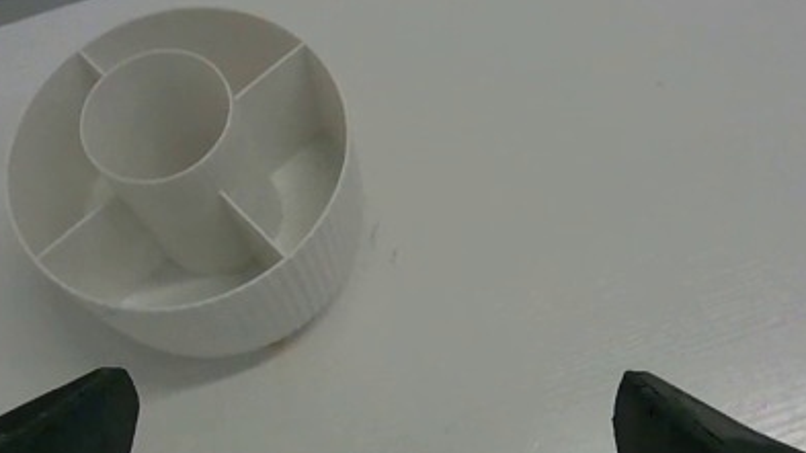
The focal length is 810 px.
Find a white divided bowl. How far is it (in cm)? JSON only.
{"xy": [183, 175], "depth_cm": 30.5}
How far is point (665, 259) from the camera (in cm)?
40.0
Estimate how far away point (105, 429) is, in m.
0.138
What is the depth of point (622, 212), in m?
0.412
